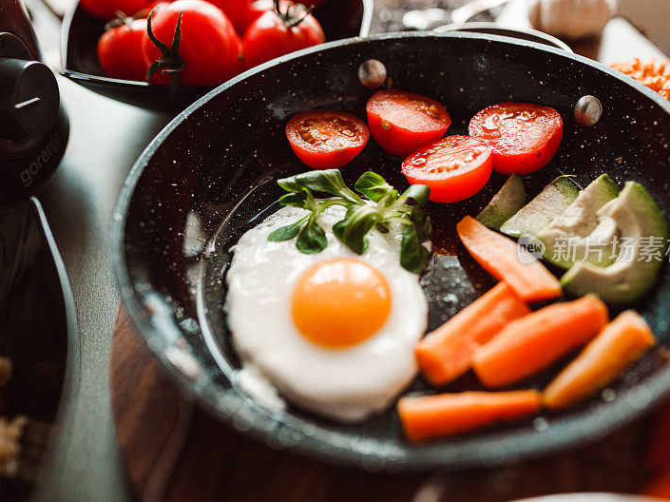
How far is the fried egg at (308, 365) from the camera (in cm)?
45.6
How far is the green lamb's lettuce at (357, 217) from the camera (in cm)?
49.2
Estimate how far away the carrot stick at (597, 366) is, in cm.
43.3
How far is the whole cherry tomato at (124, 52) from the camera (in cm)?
55.3
